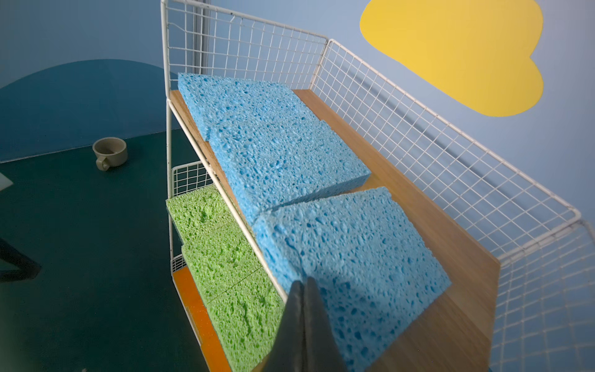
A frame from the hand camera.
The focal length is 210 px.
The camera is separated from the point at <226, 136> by 15 centimeters.
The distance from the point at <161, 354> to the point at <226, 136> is 44 centimeters.
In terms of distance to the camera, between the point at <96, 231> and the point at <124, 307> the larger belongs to the point at <96, 231>.
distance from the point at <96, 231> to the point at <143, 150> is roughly 27 centimeters
